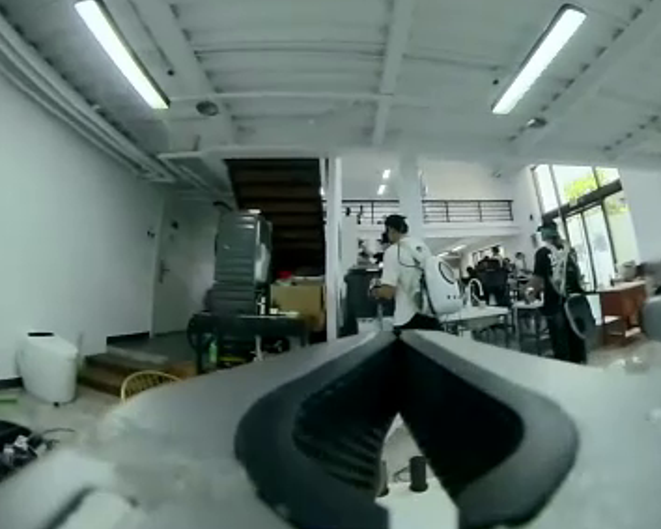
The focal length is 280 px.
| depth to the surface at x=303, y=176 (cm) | 370 |
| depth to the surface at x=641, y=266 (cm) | 333 |
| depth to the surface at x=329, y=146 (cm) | 297 |
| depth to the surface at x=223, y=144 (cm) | 315 |
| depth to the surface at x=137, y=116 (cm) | 265 |
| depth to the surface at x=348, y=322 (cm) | 317 |
